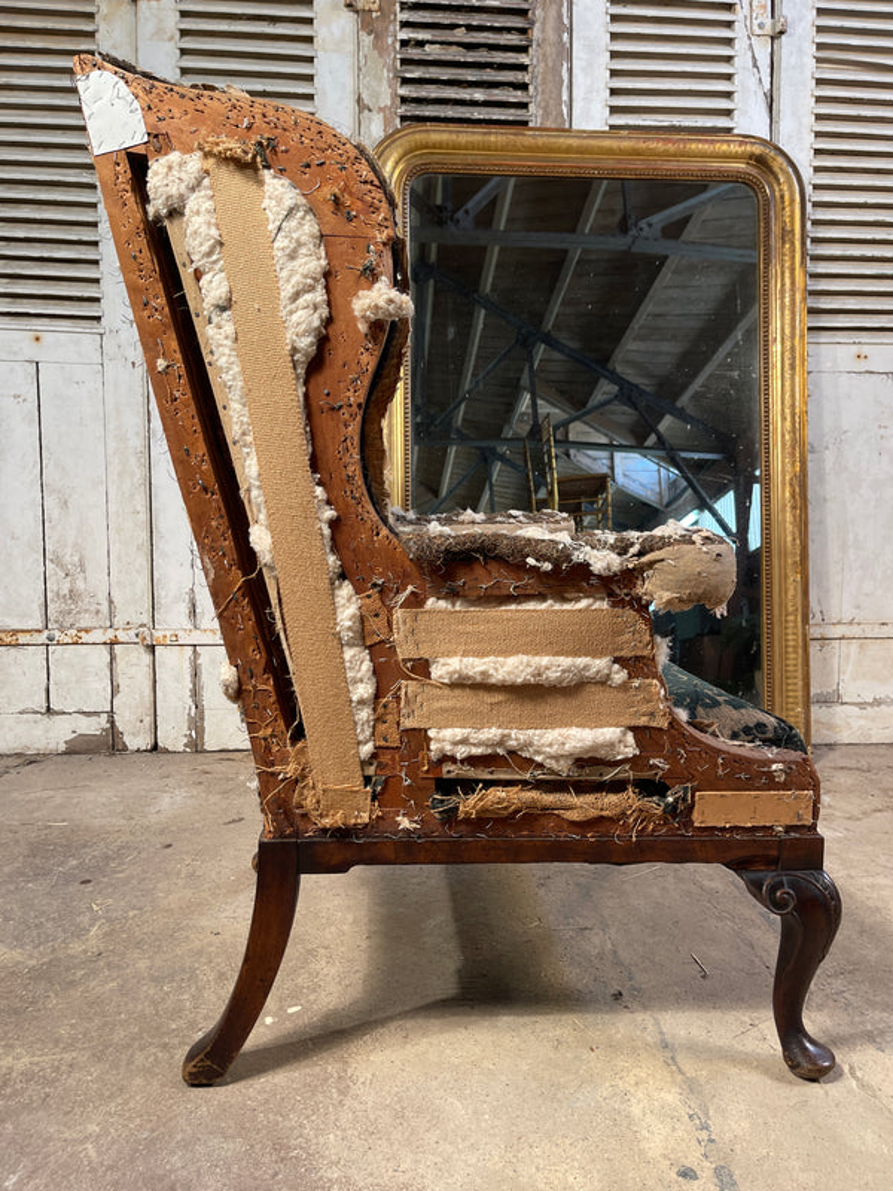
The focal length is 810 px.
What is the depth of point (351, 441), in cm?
88.8
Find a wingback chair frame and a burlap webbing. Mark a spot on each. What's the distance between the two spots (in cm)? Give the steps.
Wingback chair frame: pixel (396, 584), depth ~ 91.6 cm
Burlap webbing: pixel (289, 492), depth ~ 88.2 cm
Difference across the image ~ 15.2 cm
Depth difference = 91.6 - 88.2 = 3.4 cm
Straight-line distance = sqrt(difference across the image**2 + depth difference**2) = sqrt(15.2**2 + 3.4**2) = 15.6 cm
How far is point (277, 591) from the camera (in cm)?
90.6
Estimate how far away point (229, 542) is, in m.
0.91
